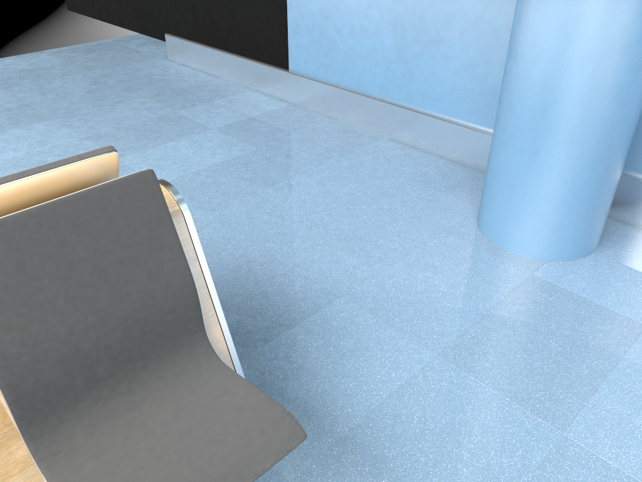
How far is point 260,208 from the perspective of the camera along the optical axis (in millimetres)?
3012

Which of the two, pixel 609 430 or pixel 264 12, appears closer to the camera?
pixel 609 430

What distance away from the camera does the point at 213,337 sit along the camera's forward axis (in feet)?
5.21

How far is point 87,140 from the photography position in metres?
3.80

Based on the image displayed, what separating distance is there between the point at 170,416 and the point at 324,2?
3250 millimetres

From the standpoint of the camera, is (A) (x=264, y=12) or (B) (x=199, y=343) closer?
(B) (x=199, y=343)

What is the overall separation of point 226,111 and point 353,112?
3.34ft

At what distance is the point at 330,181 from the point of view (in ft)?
10.8

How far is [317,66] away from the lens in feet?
13.5

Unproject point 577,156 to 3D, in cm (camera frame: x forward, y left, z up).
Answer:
(231, -107, 35)

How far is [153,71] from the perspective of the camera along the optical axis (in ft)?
17.0

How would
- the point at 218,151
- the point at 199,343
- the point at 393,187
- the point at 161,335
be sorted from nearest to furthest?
the point at 161,335 → the point at 199,343 → the point at 393,187 → the point at 218,151

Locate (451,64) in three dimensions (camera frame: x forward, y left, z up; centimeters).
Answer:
(331, -78, 105)

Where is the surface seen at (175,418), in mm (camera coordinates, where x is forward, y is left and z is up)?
(1354, 353, -431)

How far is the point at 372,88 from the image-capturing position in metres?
3.82

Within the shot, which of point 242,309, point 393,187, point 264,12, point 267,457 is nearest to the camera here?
point 267,457

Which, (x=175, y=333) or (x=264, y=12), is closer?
(x=175, y=333)

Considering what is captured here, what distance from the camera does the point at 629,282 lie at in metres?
2.47

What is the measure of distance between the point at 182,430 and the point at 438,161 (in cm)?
264

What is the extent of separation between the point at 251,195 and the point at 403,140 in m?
1.21

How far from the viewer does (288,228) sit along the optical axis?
284 cm

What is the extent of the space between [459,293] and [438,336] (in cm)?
30

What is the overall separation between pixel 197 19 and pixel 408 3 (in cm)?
293
